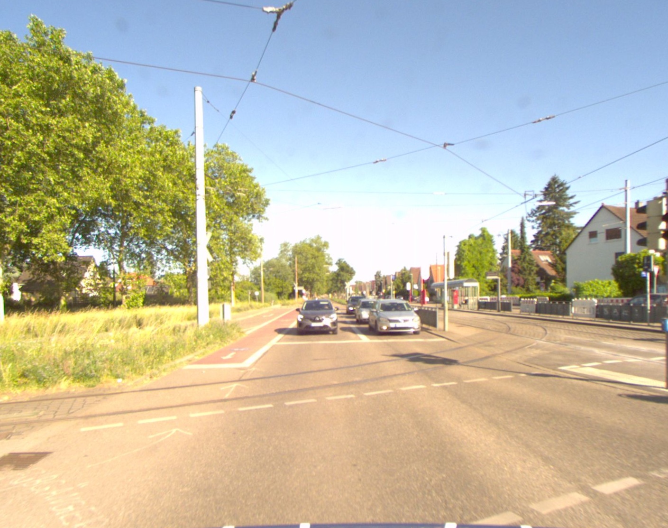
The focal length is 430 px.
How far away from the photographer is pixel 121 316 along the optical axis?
24.1 metres

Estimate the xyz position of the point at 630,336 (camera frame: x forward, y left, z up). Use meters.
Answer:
(16.71, -10.96, -2.75)

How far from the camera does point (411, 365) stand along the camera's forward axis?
1040 centimetres

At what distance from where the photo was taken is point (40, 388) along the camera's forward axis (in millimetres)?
7393

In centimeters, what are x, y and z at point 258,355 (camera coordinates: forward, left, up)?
(1281, 236, -280)

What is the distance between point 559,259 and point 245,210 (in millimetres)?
61736

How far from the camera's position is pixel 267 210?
44878 mm

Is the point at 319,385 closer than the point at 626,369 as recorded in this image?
Yes

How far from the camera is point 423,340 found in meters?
16.0

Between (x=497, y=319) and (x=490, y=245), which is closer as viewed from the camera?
(x=497, y=319)

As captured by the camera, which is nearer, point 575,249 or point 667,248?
point 667,248

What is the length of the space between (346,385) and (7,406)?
5.94 meters

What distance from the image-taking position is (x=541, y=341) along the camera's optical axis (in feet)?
50.2

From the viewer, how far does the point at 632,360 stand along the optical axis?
35.6 ft

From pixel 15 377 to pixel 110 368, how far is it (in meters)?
1.63

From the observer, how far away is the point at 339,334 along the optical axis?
19716mm

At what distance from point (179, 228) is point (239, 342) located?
27115mm

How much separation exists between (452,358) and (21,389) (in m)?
9.70

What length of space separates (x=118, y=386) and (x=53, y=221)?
2149cm

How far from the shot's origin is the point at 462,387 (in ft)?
25.6

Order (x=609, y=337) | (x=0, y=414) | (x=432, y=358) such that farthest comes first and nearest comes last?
(x=609, y=337) → (x=432, y=358) → (x=0, y=414)

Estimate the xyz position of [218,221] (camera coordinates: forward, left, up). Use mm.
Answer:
(41120, 11243, 3957)

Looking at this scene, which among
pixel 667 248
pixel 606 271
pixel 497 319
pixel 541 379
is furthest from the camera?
pixel 606 271
